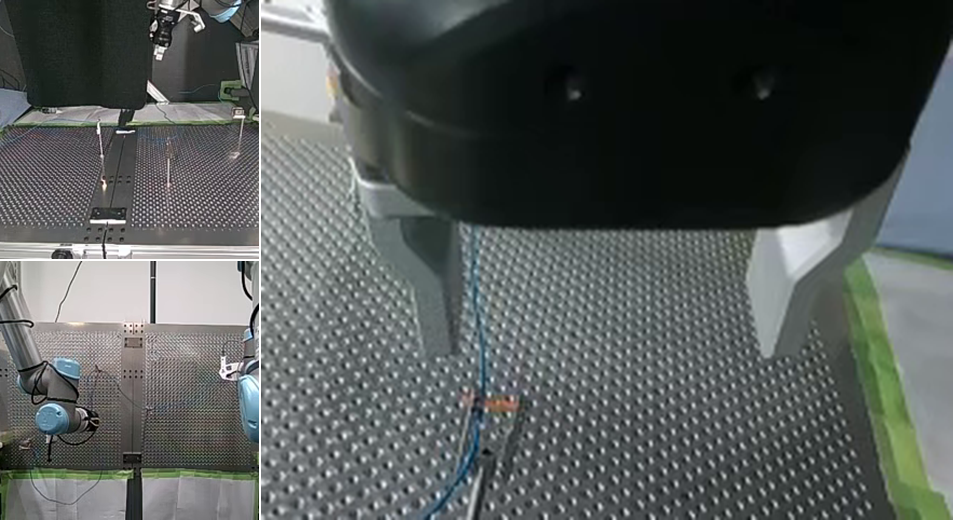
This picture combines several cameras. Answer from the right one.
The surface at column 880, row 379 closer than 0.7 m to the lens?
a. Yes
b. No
b
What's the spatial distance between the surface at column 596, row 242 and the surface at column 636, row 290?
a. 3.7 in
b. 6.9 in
a
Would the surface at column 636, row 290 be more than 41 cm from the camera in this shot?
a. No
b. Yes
b
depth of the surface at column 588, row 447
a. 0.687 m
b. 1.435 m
a
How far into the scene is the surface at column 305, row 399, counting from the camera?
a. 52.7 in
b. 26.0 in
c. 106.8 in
b
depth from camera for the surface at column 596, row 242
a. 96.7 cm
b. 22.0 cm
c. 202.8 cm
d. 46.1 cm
a
